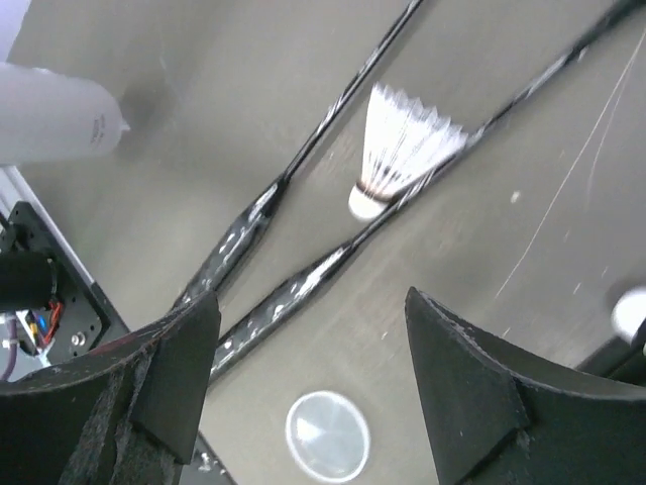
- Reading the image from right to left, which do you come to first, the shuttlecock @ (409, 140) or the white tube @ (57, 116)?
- The shuttlecock.
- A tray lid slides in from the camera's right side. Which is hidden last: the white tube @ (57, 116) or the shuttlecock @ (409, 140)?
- The white tube.
